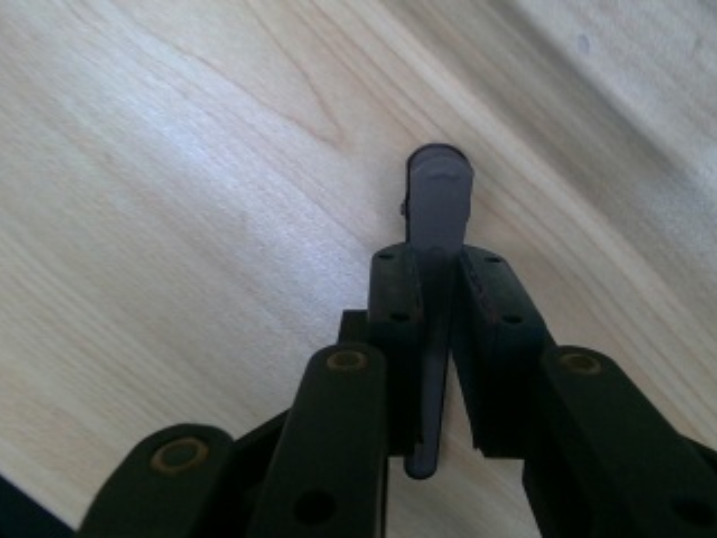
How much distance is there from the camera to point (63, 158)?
0.119 m

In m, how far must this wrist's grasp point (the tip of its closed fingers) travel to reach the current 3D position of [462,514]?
0.059

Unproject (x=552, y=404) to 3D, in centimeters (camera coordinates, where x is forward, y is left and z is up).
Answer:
(6.4, -2.6, -1.8)

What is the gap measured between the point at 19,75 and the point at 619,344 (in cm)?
15.1

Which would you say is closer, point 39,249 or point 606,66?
point 606,66

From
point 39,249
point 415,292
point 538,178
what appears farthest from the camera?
point 39,249

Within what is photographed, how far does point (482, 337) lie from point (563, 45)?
0.211 feet

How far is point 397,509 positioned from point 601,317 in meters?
0.072

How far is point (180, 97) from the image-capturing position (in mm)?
111

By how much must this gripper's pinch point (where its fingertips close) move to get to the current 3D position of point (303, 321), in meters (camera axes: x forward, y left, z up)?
(0.008, 0.031, -0.006)

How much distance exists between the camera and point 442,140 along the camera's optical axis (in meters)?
0.104

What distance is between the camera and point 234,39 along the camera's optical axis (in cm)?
10.7

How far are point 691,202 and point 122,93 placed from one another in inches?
5.03

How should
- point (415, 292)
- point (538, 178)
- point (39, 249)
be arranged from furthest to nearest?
1. point (39, 249)
2. point (538, 178)
3. point (415, 292)

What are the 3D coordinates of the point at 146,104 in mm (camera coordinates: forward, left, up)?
(113, 47, 37)

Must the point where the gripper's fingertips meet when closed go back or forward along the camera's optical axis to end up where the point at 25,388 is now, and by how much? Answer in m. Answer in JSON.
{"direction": "forward", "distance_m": 0.024}

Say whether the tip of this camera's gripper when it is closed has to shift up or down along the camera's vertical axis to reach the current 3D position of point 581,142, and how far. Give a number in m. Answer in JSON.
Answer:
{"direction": "up", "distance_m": 0.033}

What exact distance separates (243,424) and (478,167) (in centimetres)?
8.7

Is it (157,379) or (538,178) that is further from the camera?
(157,379)

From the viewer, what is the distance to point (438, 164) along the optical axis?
86mm

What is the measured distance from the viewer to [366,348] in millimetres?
74

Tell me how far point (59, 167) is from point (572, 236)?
12.0 cm

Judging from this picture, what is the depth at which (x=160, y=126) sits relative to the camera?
11.4cm

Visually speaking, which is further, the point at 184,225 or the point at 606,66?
the point at 184,225

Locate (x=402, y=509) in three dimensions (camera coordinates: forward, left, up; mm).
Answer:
(127, -12, -63)

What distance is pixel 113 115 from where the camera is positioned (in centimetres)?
11.5

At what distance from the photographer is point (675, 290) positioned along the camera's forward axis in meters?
0.103
